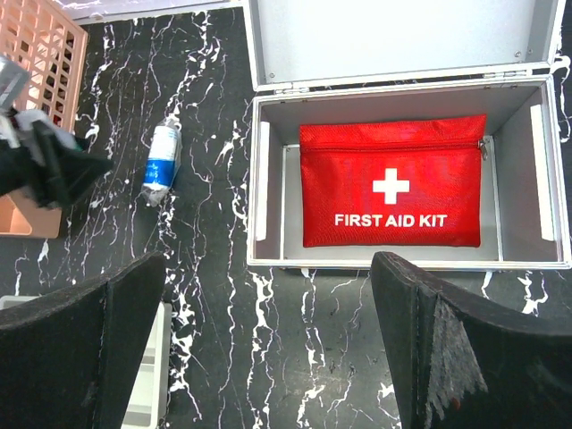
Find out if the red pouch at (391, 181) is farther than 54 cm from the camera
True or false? false
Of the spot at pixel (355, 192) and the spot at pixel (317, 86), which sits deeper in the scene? spot at pixel (355, 192)
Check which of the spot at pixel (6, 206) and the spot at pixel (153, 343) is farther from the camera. spot at pixel (6, 206)
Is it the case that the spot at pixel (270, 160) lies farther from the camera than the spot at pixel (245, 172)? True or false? false
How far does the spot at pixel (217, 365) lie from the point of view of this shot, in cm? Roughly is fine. 42
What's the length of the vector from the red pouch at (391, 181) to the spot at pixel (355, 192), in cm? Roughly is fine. 4
